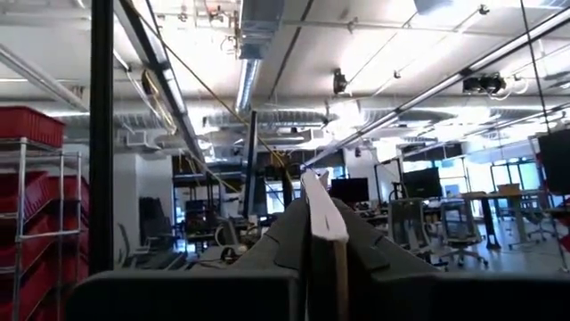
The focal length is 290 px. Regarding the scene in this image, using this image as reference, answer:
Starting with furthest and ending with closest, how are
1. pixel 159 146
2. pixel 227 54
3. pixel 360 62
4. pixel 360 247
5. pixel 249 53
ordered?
1. pixel 159 146
2. pixel 360 62
3. pixel 227 54
4. pixel 249 53
5. pixel 360 247

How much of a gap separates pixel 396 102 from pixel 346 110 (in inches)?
34.23

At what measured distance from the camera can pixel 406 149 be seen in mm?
5453

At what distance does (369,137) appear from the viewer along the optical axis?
5408 millimetres

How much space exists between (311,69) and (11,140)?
329.5cm

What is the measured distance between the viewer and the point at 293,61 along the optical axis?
3.878m

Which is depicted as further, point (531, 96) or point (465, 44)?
point (531, 96)

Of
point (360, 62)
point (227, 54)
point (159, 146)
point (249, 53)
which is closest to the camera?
point (249, 53)

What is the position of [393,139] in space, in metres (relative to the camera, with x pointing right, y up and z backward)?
(1.968, 0.418, -5.439)

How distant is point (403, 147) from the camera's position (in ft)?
17.876

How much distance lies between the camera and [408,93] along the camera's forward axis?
4958 mm

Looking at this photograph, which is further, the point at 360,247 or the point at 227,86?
the point at 227,86

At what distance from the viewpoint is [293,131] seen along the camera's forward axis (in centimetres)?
524.8

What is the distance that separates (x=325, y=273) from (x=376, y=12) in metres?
3.580

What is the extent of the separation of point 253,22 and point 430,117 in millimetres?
3926

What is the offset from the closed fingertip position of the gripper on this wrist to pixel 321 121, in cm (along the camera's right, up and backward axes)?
(57.8, 71.7, -496.4)

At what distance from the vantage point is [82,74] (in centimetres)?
362.7

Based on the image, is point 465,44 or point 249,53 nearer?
point 249,53

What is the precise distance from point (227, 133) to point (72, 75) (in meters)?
2.262

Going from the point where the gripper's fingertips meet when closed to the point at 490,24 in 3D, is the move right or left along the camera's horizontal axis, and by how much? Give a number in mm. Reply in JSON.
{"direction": "right", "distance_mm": 2345}

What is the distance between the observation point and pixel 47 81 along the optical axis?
10.721ft

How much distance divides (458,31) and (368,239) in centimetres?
417.7

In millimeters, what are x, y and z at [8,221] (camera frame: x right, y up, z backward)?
(-1685, -359, -1733)

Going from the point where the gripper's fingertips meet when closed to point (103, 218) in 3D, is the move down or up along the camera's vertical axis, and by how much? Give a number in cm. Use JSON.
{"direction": "down", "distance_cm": 9.4}

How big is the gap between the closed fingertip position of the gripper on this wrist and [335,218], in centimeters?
3.0

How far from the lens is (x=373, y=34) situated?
135.59 inches

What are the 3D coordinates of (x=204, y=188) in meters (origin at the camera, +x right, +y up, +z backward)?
(-1.348, -0.429, -4.675)
